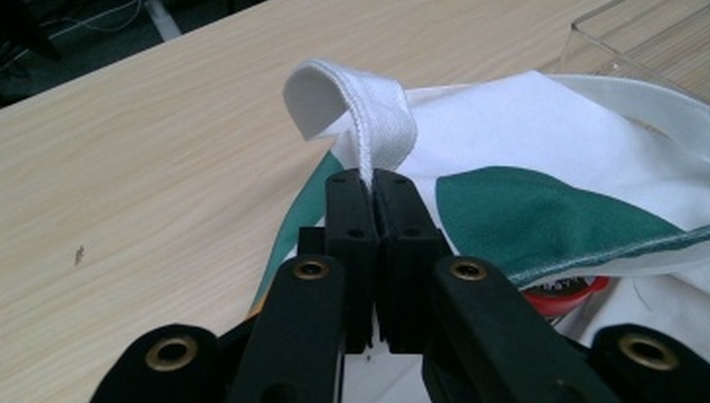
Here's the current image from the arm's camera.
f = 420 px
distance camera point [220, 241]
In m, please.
0.309 meters

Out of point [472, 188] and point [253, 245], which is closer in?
point [472, 188]

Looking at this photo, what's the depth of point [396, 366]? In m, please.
0.251 meters

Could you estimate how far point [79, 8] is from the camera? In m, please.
1.613 meters

